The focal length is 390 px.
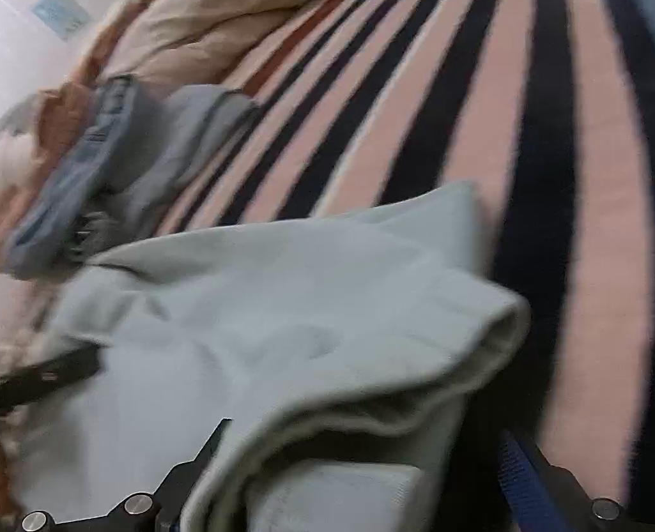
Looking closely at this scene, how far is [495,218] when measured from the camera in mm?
150

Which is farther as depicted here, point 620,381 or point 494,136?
point 494,136

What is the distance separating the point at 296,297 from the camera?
0.168 metres

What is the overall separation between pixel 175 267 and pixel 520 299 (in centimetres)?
18.1

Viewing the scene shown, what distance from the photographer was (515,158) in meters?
0.163

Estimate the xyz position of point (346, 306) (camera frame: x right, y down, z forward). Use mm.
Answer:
(7, 15, 148)

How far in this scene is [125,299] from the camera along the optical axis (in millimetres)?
225

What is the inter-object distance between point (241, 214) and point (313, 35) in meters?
0.357

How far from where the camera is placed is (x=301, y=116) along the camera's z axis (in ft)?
1.050

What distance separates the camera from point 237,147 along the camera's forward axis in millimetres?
362

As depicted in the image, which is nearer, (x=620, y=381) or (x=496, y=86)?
(x=620, y=381)

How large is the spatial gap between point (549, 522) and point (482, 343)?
53mm

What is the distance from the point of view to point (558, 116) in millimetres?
163

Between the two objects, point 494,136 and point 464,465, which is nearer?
point 464,465

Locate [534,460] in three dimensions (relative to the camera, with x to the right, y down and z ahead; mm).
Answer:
(50, 46, 76)

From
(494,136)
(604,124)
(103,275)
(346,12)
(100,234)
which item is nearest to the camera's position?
(604,124)

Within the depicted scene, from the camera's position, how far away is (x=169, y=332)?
196mm

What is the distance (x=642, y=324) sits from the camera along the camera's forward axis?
0.093 m

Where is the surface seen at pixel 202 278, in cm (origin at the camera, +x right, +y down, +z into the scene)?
(-6.8, 0.6, 20.8)

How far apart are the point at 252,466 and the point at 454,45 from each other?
307mm

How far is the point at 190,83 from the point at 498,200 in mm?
584

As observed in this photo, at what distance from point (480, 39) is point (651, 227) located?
210mm

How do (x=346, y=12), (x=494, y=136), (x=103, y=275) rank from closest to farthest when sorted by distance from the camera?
(x=494, y=136) → (x=103, y=275) → (x=346, y=12)
